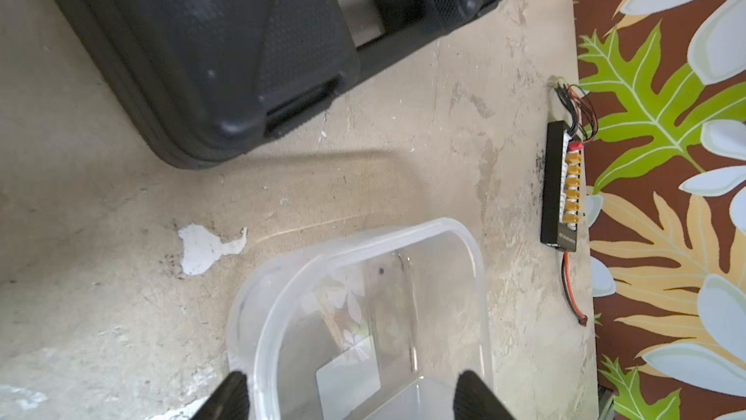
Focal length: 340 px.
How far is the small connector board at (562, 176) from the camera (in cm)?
38.3
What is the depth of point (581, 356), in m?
0.480
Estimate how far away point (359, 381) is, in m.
0.207
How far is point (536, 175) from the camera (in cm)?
38.8
